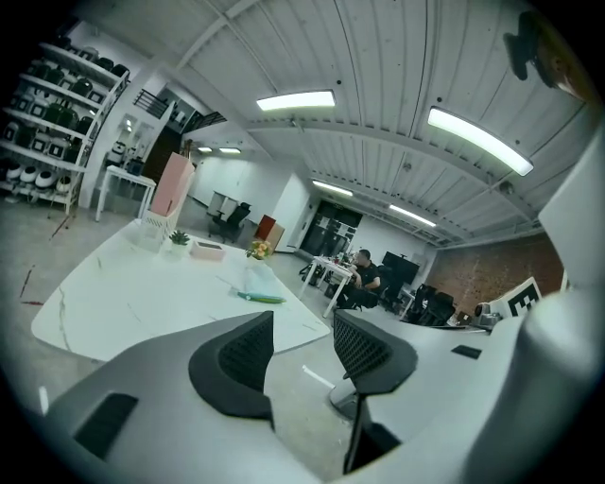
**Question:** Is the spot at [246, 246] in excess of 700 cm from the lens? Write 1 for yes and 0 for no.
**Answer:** 0

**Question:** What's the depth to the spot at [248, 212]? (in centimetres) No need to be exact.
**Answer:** It's roughly 339 cm from the lens.

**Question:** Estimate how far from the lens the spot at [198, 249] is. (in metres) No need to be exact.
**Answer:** I'd estimate 0.48 m.

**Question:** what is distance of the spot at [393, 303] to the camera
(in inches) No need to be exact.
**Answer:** The depth is 148 in.

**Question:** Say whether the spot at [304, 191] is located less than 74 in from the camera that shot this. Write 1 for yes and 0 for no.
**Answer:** 0

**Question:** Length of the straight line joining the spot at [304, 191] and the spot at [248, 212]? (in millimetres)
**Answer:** 2007 mm or so.

